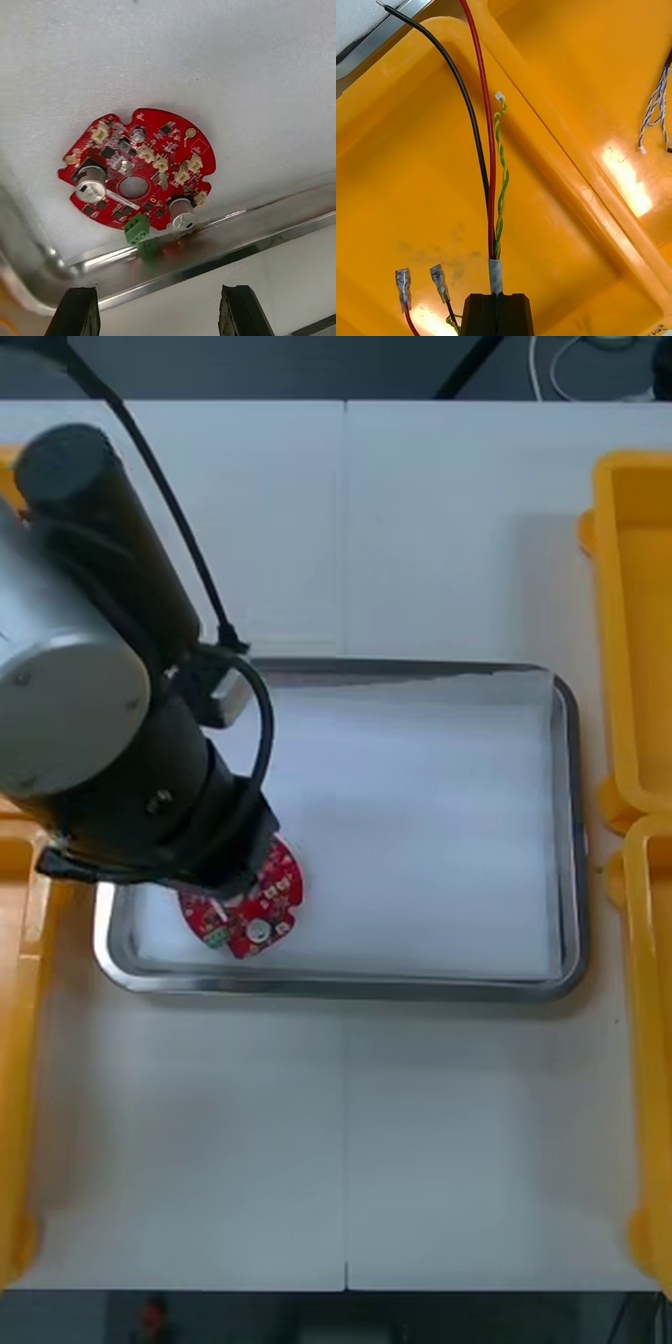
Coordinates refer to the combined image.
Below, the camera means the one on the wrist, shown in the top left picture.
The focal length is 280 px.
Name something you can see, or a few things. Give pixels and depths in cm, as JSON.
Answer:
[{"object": "round red circuit board", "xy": [136, 169], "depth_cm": 16.3}]

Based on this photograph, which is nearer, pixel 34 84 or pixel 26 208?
pixel 34 84

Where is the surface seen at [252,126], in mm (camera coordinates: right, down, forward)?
(56, -28, 183)

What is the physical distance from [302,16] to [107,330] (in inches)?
10.85

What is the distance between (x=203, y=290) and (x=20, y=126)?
0.655 ft

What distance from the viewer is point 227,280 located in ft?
0.812

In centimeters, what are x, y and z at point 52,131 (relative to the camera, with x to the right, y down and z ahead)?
(-6.5, -2.1, 15.4)

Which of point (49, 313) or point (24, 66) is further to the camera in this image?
point (49, 313)

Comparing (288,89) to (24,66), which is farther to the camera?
(288,89)

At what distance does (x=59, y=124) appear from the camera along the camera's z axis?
0.153 meters

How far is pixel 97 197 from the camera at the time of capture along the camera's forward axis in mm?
150

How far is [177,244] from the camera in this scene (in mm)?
201

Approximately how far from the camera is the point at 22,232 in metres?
0.169

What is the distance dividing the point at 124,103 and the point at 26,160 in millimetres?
65

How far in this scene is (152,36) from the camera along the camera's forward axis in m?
0.147

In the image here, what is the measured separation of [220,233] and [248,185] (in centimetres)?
4.0

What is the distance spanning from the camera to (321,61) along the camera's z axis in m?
0.175

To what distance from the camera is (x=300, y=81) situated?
0.177 meters
